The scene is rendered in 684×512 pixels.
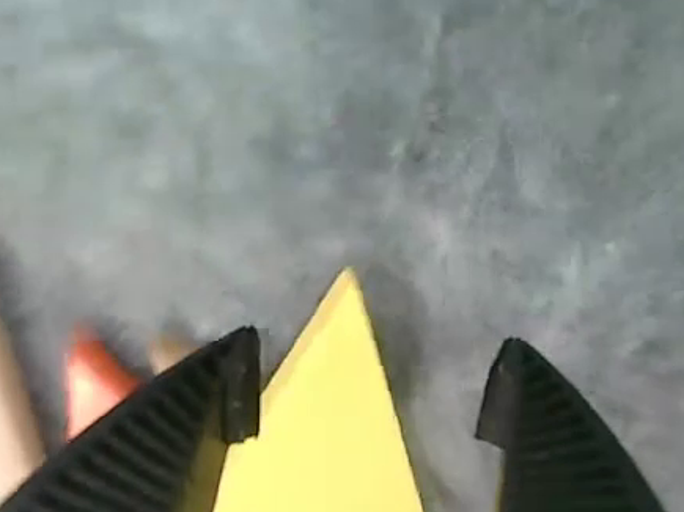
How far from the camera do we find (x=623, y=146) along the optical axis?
0.469 feet

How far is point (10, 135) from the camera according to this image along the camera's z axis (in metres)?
0.137

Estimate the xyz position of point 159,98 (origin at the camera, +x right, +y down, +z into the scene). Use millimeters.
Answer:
(-35, -30, 135)

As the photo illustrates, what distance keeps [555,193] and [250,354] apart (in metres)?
0.070

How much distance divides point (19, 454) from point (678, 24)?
165 mm

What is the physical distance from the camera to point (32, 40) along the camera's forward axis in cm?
12.8

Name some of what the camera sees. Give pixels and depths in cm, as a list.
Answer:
- flat yellow wooden triangle [330, 478]: 17.6 cm

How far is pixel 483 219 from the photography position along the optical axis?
149 mm

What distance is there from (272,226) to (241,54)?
3.6 centimetres

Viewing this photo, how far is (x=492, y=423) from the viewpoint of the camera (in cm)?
11.6

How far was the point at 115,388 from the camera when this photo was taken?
0.157m

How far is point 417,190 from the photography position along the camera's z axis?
146mm

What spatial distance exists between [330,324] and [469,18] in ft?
0.223

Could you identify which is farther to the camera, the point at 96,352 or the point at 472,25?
the point at 96,352

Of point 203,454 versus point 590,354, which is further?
point 590,354

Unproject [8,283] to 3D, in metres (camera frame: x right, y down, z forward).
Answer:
(-0.073, 0.006, 0.153)

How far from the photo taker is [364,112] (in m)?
0.138

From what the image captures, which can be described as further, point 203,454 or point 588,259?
point 588,259
